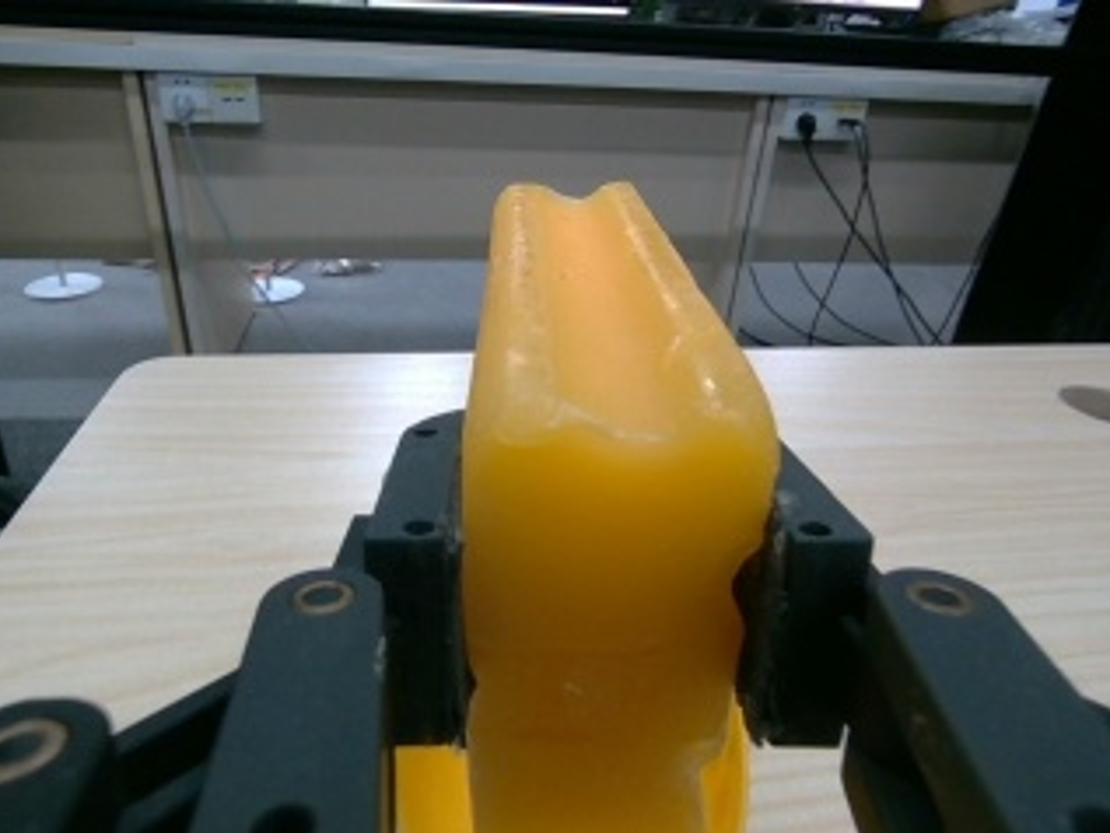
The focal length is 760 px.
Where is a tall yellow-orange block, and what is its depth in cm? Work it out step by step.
Pixel: (621, 442)
Opposite edges: (463, 511), (765, 511)
Size in pixels = 765 - 463 = 302 px
Actual size ≈ 3.0 cm
Depth = focal length * actual size / size in pixels = 760 * 3.0 / 302 = 7.5 cm
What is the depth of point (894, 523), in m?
0.320
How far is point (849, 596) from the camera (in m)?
0.075
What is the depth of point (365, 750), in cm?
5.2
